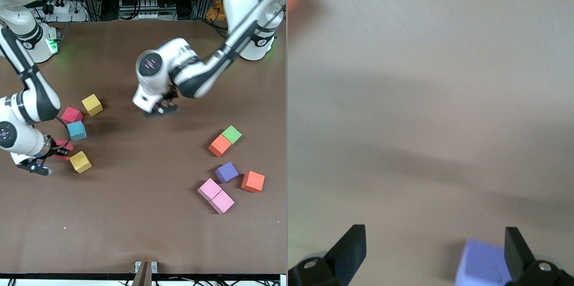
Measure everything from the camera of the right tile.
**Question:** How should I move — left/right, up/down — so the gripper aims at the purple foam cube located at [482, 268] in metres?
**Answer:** right 0.046 and down 0.081

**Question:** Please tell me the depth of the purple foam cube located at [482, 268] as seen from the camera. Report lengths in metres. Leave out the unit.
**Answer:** 0.268

